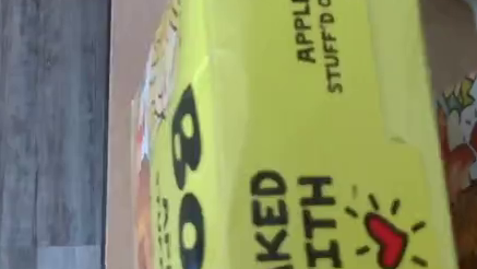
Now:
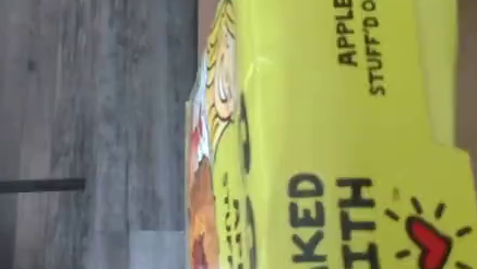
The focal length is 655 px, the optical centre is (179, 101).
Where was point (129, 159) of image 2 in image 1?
[39, 171]
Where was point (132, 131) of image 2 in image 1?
[43, 142]
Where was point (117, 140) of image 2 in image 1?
[26, 152]
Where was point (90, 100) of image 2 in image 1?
out of view
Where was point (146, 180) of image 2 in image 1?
[57, 194]
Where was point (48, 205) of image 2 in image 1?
out of view
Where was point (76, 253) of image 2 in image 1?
out of view
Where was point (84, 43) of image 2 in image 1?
out of view
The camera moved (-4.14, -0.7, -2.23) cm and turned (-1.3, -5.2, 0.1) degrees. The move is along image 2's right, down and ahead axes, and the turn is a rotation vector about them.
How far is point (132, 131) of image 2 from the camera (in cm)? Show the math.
Same point in image 1: (43, 142)
Lens distortion: small
With the camera's turn undone = (43, 142) rotated by (1.3, 5.2, -0.1) degrees = (104, 127)
Disparity in x = 104 - 132 = -28 px
Pixels from centre = 104 - 179 = -75 px
Depth = (focal length * move right - pixels from centre * move ahead) / disparity = (655 * (-4.14) - (-75) * (-2.23)) / (-28) = (-2711.7 - 167.25) / (-28) = -2878.95 / (-28) = 102.8 cm
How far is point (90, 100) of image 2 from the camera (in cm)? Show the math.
Same point in image 1: out of view, so can't triangulate
Estimated depth ≈ 105.2 cm
